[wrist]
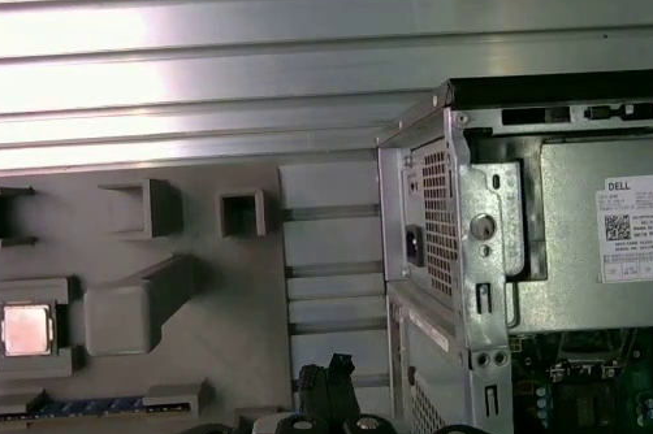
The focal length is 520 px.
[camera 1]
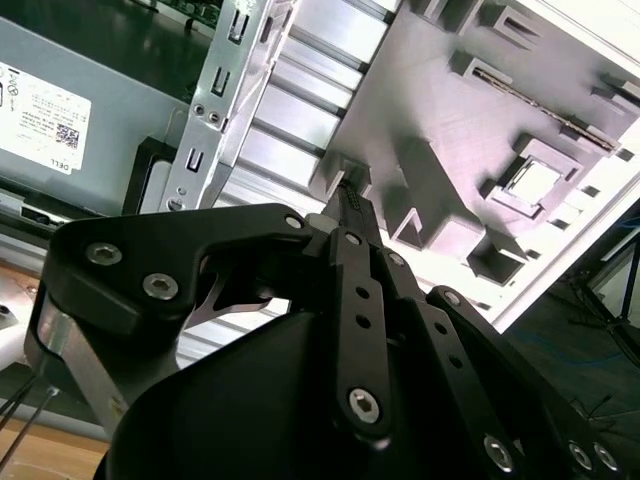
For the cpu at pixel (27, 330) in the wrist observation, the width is 1.3 inches.
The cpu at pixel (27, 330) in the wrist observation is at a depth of 13.4 inches.
